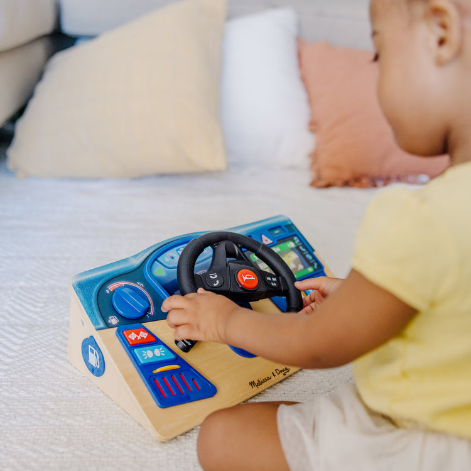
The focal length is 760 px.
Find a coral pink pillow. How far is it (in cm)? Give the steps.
Location: (353, 123)
Edges: (304, 41), (387, 182)
Apparent size = √((387 - 304)² + (182 - 41)²) = 164 px
Real size ≈ 40.1 cm
Depth = focal length · real size / apparent size = 760 · 40.1 / 164 = 185.8 cm
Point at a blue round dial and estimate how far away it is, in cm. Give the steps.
Location: (130, 302)
Edges: (113, 292), (147, 310)
Apparent size = √((147 - 113)² + (310 - 292)²) = 38 px
Real size ≈ 5.8 cm
Depth = focal length · real size / apparent size = 760 · 5.8 / 38 = 116.0 cm
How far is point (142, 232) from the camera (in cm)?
154.7
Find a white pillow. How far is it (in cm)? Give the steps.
Location: (264, 92)
Edges: (259, 13), (270, 166)
Apparent size = √((270 - 259)² + (166 - 13)²) = 153 px
Real size ≈ 38.4 cm
Depth = focal length · real size / apparent size = 760 · 38.4 / 153 = 190.7 cm
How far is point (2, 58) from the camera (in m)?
1.78
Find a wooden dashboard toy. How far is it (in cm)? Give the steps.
Location: (147, 338)
Edges: (94, 382), (307, 242)
Apparent size = √((307 - 94)² + (382 - 242)²) = 255 px
Real size ≈ 38.2 cm
Depth = focal length · real size / apparent size = 760 · 38.2 / 255 = 113.9 cm
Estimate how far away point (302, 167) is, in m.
1.95
